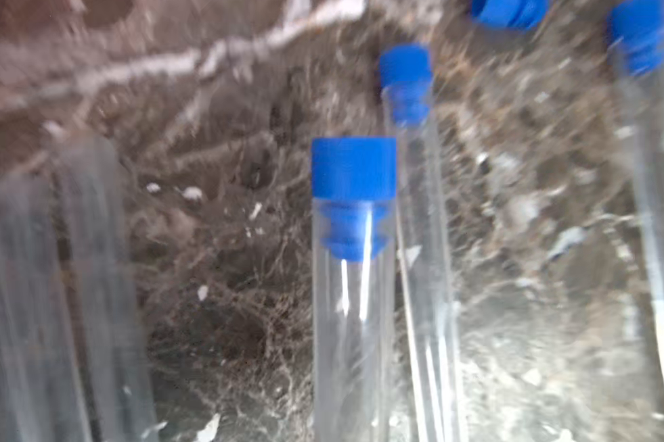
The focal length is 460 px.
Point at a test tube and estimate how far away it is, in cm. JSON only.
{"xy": [404, 65], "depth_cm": 13.4}
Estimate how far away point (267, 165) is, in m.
0.144
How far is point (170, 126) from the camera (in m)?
0.142
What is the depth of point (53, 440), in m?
0.138
